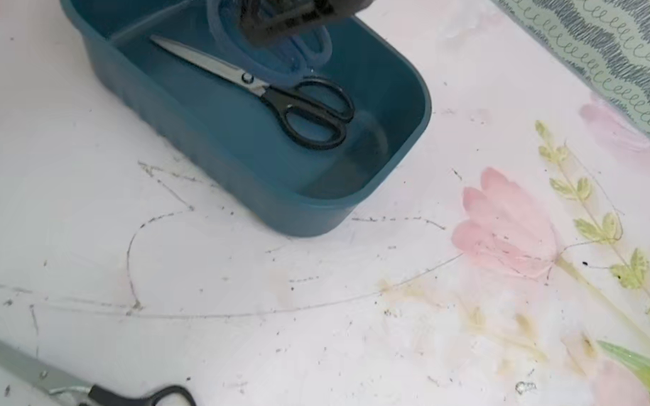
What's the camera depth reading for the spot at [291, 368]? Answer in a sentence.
The spot at [291, 368] is at a depth of 30.4 centimeters.
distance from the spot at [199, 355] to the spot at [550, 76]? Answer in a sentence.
Going straight from the spot at [199, 355] to the spot at [550, 76] covers 46.4 centimeters.
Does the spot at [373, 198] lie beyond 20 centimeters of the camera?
Yes.
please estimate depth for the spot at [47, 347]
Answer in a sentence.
The spot at [47, 347] sits 28.2 centimeters from the camera.
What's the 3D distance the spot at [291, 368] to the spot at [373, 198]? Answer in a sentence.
The real-world distance between the spot at [291, 368] and the spot at [373, 198] is approximately 14.3 centimeters.
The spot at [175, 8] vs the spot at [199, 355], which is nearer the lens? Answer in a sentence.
Weighing the spot at [175, 8] against the spot at [199, 355] for camera distance, the nearer is the spot at [199, 355].
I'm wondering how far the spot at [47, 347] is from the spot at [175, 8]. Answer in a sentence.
The 3D distance between the spot at [175, 8] and the spot at [47, 347] comes to 26.8 centimeters.
